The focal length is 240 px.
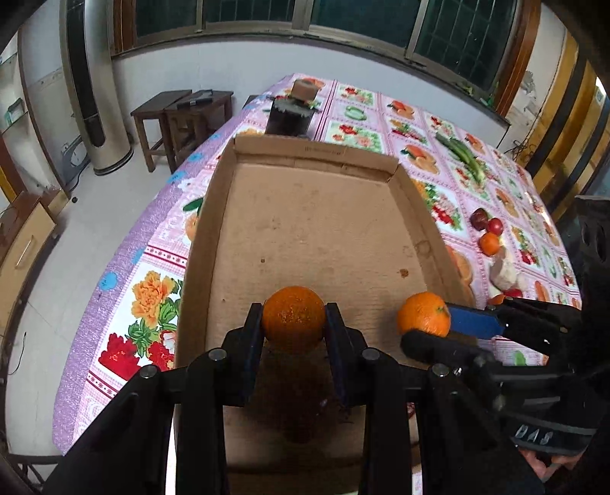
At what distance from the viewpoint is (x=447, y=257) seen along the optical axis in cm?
18.1

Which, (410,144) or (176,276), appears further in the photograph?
(410,144)

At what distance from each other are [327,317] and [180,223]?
16.1 centimetres

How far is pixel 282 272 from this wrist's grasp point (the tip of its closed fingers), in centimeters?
5.6

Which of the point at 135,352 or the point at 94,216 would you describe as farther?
the point at 94,216

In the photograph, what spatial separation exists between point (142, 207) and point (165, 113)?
0.560 metres

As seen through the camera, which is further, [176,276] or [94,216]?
[94,216]

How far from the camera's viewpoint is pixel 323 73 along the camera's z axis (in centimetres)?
102.0

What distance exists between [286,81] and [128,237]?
0.540 m

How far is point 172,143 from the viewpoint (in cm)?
116.6

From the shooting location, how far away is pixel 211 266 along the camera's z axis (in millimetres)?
173

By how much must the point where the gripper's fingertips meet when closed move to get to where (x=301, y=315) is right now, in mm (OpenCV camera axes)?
(4, -5, -27)

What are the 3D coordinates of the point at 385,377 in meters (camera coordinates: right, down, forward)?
(0.030, 0.042, 0.064)

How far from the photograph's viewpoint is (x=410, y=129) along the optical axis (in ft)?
1.425

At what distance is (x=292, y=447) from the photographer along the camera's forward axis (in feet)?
0.363

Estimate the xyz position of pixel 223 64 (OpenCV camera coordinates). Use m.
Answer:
(-0.421, -1.111, 1.041)

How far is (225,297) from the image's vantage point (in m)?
0.165

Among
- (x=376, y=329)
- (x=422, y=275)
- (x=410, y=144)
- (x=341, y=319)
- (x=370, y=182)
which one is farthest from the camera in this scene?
(x=410, y=144)

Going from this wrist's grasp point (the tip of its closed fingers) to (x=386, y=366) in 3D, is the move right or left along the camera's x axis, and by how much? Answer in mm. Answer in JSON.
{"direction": "right", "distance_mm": 32}

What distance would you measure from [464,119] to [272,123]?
4.595 ft

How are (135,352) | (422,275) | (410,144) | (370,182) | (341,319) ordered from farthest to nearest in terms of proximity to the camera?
(410,144) → (370,182) → (422,275) → (135,352) → (341,319)

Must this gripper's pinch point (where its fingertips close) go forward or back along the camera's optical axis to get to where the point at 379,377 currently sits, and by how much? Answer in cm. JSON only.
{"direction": "back", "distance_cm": 6.5}

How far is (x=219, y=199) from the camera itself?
0.647ft

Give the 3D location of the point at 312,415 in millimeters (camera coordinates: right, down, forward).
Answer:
(12, 108, 125)

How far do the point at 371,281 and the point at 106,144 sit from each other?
1.903m

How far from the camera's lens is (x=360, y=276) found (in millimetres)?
192

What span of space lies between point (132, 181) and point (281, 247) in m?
1.598
